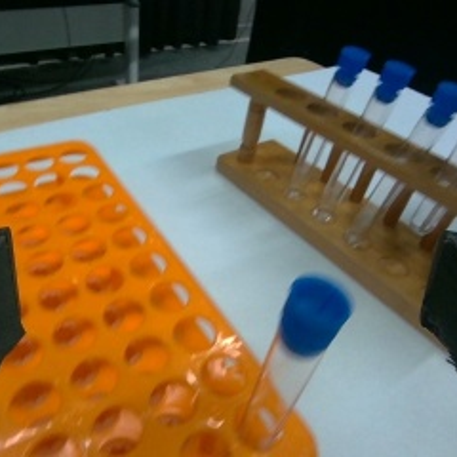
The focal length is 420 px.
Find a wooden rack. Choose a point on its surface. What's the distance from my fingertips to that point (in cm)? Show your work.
Where the fingertips would meet: at (215, 256), depth ≈ 11.4 cm
Wooden rack: at (389, 263), depth ≈ 27.1 cm
Forward = object depth - fingertip depth = 27.1 - 11.4 = 15.7 cm
Right of the fingertips ≈ 12.8 cm
Down from the fingertips ≈ 1.5 cm
Distance = √(forward² + right² + down²) = √(15.7² + 12.8² + 1.5²) = 20.3 cm
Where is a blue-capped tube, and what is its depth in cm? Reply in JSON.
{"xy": [317, 311], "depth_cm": 10.3}
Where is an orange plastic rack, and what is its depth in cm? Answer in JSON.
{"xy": [122, 381], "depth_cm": 15.8}
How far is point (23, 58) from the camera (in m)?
2.062
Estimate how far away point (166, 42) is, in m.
2.444
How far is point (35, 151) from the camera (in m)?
0.276
